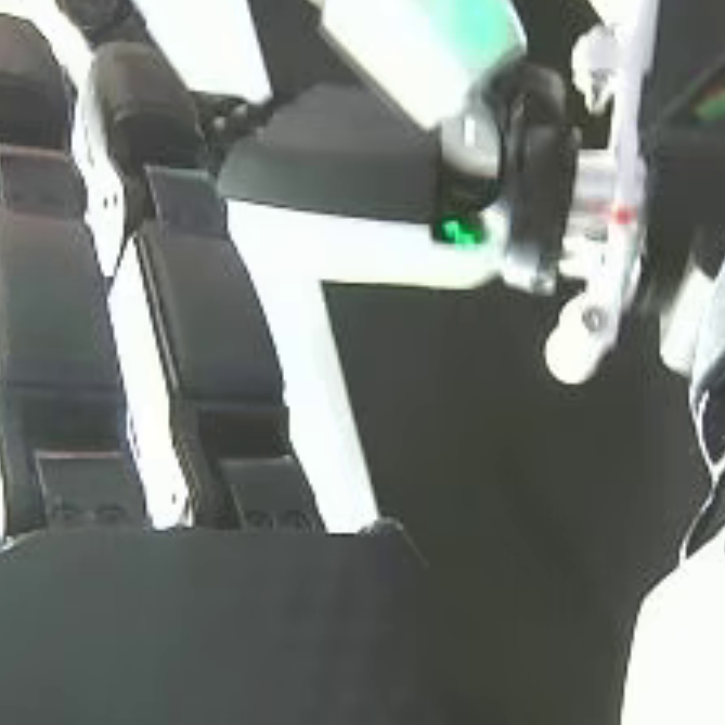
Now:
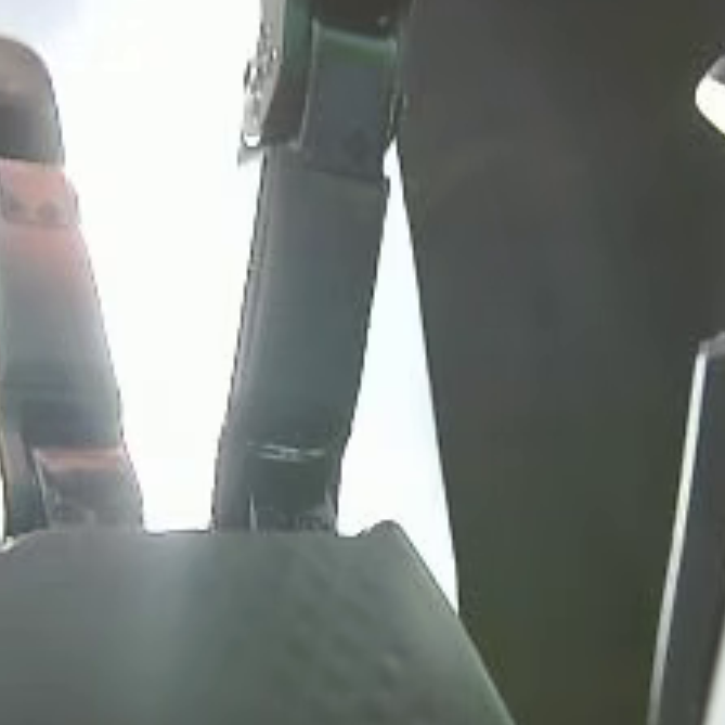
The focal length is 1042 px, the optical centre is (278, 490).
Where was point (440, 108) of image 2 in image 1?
[311, 77]
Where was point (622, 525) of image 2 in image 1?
[532, 481]
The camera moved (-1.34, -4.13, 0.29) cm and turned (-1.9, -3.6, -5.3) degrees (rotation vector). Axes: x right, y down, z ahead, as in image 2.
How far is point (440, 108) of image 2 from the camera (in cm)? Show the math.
Match in image 1: (311, 77)
Lens distortion: small
With the camera's turn undone = (311, 77) rotated by (1.9, 3.6, 5.3) degrees = (418, 42)
Parallax in y = 42 − 108 = -66 px
Pixels from centre = 42 − 490 = -448 px
Depth = (focal length × move down − pixels from centre × move ahead) ÷ parallax = (1042 × (-4.13) − (-448) × 0.29) ÷ (-66) = (-4303.46 − (-129.92)) ÷ (-66) = -4173.54 ÷ (-66) = 63.2 cm
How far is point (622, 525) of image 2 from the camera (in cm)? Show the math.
Match in image 1: (532, 481)
Lens distortion: small
With the camera's turn undone = (532, 481) rotated by (1.9, 3.6, 5.3) degrees = (604, 473)
Parallax in y = 473 − 525 = -52 px
Pixels from centre = 473 − 490 = -17 px
Depth = (focal length × move down − pixels from centre × move ahead) ÷ parallax = (1042 × (-4.13) − (-17) × 0.29) ÷ (-52) = (-4303.46 − (-4.93)) ÷ (-52) = -4298.53 ÷ (-52) = 82.7 cm
